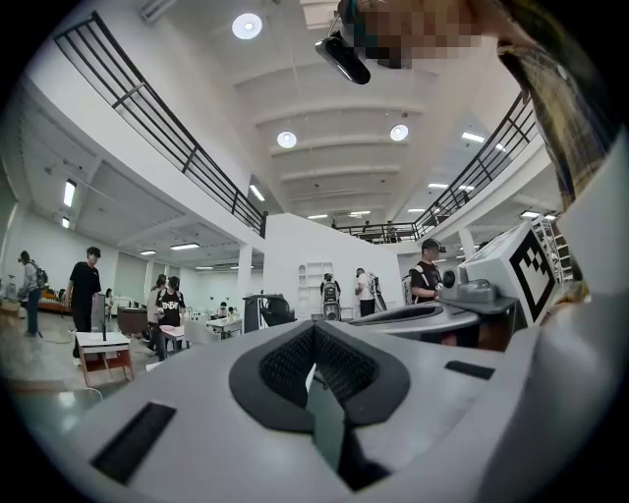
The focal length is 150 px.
pixel (384,152) camera depth:
16 ft
Euclidean pixel (352,164)–pixel (225,271):
24 ft
front-most of pixel (310,248), pixel (352,164):
pixel (310,248)
depth reading for pixel (281,270):
13 ft
true distance pixel (384,152) to pixel (197,145):
20 ft
distance pixel (261,173) to pixel (310,248):
10 ft
deeper of pixel (225,271) and pixel (197,145):
pixel (225,271)
depth reading for pixel (261,173):
15 ft
